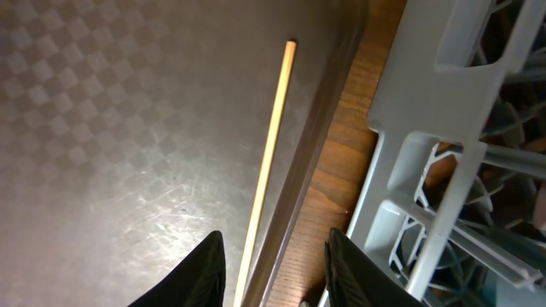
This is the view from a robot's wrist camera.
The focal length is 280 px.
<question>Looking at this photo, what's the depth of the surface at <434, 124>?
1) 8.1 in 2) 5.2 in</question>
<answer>2</answer>
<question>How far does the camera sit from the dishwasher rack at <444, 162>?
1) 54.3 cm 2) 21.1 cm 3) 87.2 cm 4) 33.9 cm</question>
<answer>2</answer>
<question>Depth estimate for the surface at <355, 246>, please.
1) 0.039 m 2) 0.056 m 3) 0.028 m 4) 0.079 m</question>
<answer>4</answer>
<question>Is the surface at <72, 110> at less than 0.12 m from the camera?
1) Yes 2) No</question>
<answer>2</answer>
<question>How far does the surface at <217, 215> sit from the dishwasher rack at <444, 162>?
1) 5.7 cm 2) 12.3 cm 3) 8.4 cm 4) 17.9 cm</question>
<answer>4</answer>
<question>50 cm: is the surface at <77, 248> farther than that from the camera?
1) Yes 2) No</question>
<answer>2</answer>
